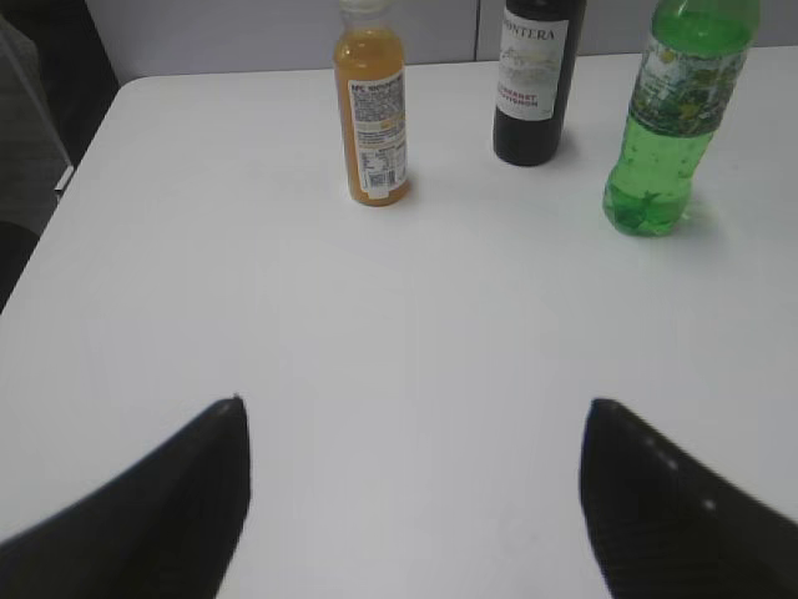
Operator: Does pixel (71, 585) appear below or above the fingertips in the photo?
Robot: Below
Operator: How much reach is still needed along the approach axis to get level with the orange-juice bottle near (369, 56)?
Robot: 37 centimetres
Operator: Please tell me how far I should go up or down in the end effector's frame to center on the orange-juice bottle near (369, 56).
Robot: Up 7 centimetres
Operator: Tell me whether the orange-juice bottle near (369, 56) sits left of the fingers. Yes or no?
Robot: Yes
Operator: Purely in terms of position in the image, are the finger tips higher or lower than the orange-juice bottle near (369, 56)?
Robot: Lower
